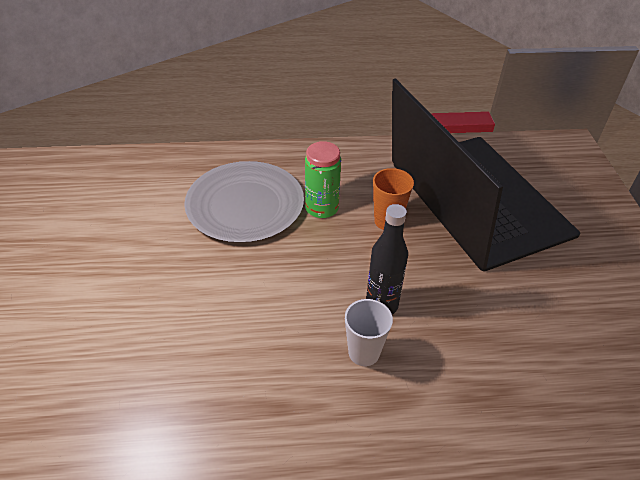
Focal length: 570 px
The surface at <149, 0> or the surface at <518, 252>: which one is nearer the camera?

The surface at <518, 252>.

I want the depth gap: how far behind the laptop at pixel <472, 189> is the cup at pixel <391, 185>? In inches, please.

Around 5.9 inches.

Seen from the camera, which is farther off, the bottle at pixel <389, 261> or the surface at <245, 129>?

The surface at <245, 129>.

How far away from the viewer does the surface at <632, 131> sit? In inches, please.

Around 118.1 inches.

